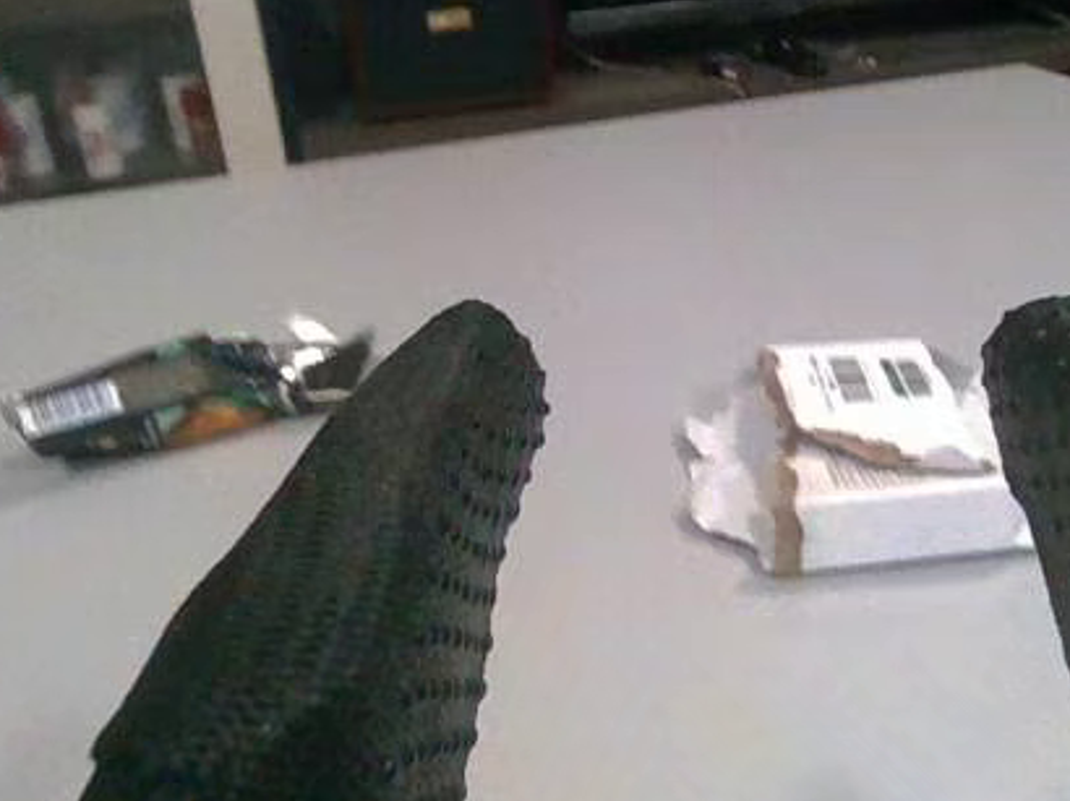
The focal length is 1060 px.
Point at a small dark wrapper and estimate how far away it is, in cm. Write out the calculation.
Position in the image: (197, 387)
Endpoints: (177, 341), (204, 439)
Span in the image = sqrt((204 - 177)^2 + (439 - 341)^2) = 102 px
Physical span ≈ 3.7 cm
Distance = focal length * physical span / span in the image = 1060 * 3.7 / 102 = 38.5 cm
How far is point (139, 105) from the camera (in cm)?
116.0
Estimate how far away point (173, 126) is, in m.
1.168
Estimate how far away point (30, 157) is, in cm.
110.5
